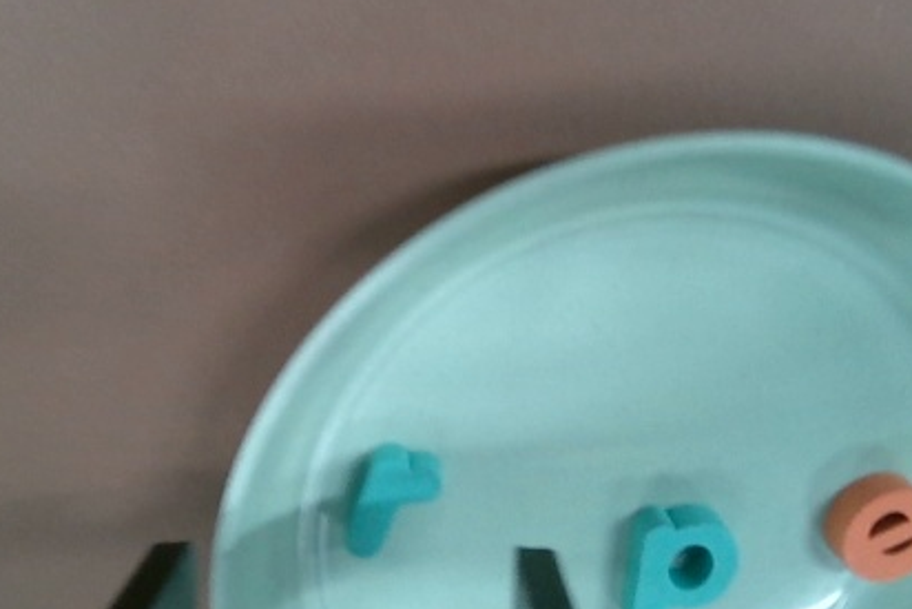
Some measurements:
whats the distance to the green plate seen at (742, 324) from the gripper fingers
10.0 centimeters.
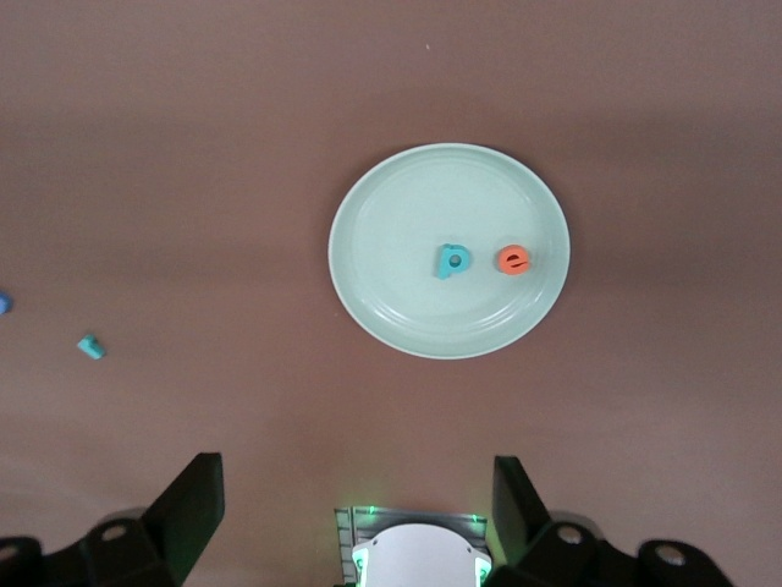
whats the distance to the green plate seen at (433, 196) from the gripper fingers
26.6 centimeters.
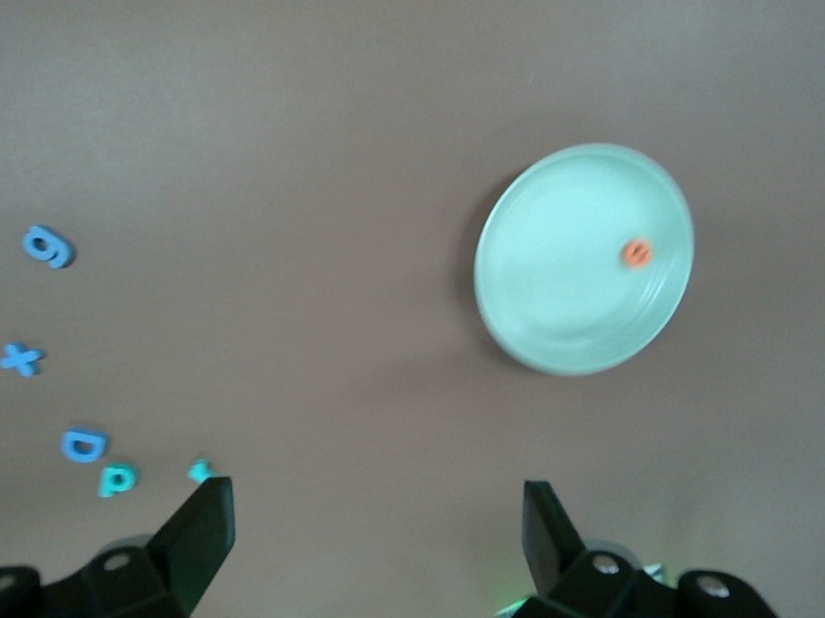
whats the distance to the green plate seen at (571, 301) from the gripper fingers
33.9 centimeters.
